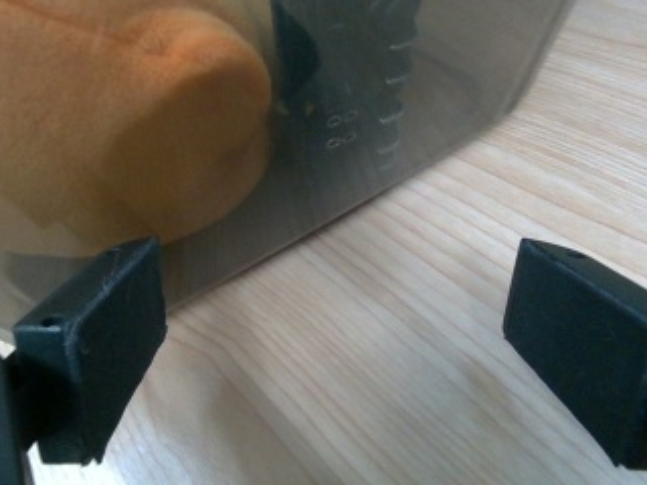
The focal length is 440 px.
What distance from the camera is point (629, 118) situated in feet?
0.539

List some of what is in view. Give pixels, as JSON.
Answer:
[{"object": "bin wall", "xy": [389, 130]}]

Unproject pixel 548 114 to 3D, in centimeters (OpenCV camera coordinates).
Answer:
(8.3, -4.7, 16.8)

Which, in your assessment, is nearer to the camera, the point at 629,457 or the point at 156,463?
the point at 629,457

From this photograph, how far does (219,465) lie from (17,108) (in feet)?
0.291

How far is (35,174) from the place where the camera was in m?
0.075

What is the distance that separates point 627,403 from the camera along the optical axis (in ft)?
0.228

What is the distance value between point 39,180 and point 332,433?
0.281ft

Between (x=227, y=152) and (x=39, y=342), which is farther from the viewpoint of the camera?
(x=227, y=152)

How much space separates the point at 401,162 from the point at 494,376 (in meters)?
0.072

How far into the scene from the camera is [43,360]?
6.0 centimetres

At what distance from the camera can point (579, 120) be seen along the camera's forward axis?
0.165 m

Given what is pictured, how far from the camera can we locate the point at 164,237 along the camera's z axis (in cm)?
9.8

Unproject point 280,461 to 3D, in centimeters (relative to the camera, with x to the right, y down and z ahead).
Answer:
(-1.1, 5.3, 10.5)

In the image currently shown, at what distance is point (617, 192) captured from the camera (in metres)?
0.146

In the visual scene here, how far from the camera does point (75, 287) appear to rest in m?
0.070

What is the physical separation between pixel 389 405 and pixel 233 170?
0.069 metres
